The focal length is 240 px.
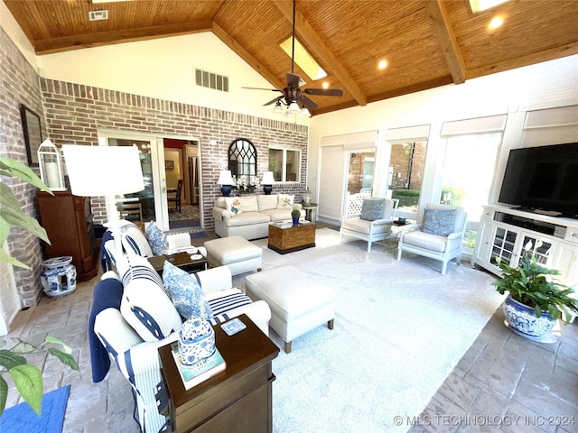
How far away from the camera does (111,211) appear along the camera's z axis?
165 cm

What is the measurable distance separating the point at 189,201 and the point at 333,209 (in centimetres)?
518

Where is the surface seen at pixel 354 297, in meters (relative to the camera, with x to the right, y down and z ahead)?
(0.75, 0.92, 2.78)

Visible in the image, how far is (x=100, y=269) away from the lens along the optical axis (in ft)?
11.1

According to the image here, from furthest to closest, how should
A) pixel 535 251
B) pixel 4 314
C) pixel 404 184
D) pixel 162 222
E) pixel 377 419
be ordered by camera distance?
pixel 404 184
pixel 162 222
pixel 535 251
pixel 4 314
pixel 377 419

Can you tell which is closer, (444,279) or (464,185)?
(444,279)

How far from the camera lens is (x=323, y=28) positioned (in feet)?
13.1

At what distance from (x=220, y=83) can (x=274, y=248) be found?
3724mm

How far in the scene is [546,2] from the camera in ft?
8.77

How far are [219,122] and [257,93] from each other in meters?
1.22

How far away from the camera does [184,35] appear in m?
4.56

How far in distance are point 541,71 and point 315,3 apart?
3152mm

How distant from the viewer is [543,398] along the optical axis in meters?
1.63

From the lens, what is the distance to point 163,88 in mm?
4555

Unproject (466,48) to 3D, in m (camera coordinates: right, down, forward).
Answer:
(2.55, -2.42, 3.51)

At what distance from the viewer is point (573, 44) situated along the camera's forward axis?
2.88m

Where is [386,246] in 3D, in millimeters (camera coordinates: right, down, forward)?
(1832, 566, 4562)

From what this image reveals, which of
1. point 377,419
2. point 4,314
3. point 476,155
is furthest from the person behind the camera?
point 476,155

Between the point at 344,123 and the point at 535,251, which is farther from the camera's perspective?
the point at 344,123

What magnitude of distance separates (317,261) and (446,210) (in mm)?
2093

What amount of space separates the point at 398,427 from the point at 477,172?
4040 millimetres

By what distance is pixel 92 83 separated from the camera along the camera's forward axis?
3941mm
